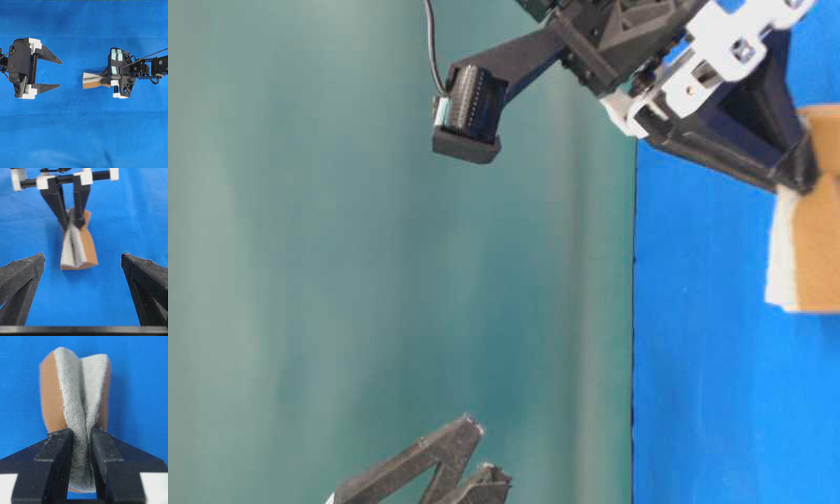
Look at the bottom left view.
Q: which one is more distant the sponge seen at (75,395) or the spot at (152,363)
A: It's the spot at (152,363).
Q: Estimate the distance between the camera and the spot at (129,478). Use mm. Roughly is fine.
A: The camera is 73 mm from the spot at (129,478).
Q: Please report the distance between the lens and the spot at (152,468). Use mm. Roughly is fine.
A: It's 78 mm away.
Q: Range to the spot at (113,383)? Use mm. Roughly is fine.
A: It's roughly 199 mm from the lens.
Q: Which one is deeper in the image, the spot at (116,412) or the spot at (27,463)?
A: The spot at (116,412) is the farther one.
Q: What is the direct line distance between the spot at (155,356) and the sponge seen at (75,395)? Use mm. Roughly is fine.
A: approx 96 mm
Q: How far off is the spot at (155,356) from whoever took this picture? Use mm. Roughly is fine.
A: Around 209 mm.
